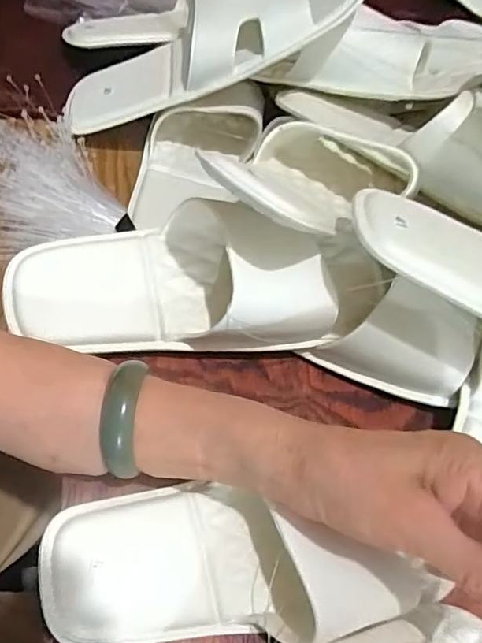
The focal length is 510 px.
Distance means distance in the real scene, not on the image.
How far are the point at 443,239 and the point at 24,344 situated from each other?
0.251 metres

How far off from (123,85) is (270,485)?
40.7 cm

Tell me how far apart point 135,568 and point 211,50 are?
0.395 m

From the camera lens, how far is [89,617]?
0.825 feet

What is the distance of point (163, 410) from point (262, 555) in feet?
0.361

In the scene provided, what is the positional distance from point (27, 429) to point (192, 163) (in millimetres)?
310

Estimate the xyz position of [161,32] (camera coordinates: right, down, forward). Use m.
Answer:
(-0.089, -0.280, 0.532)

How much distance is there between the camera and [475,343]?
1.194ft

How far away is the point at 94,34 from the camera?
526 millimetres

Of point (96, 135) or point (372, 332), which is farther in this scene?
point (96, 135)

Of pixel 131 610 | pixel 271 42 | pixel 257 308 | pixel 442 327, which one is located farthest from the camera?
pixel 271 42

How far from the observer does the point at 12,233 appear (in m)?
0.408

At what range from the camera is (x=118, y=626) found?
25.4 centimetres

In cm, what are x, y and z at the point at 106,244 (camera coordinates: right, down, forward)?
(-9.8, -5.1, 35.2)

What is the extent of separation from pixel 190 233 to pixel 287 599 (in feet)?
0.785

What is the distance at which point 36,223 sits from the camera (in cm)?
41.2

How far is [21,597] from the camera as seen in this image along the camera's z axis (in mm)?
427

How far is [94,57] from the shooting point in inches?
21.19

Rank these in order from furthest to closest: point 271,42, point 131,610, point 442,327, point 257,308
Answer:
point 271,42 > point 442,327 > point 257,308 > point 131,610

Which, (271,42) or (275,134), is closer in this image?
(275,134)

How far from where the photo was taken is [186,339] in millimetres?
341

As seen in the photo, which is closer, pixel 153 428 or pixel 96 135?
pixel 153 428

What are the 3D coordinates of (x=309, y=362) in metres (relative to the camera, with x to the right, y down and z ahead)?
(0.040, 0.032, 0.380)
